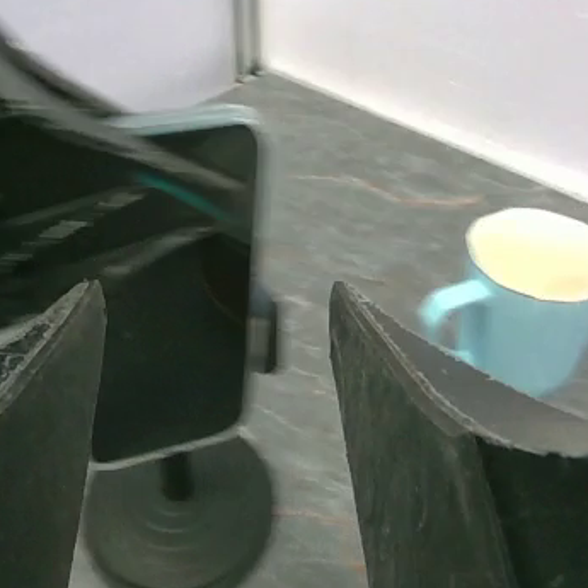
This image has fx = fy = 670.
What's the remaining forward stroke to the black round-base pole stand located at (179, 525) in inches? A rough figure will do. 1
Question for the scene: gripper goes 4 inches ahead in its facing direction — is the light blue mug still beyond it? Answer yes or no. yes
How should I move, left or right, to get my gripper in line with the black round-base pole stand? left
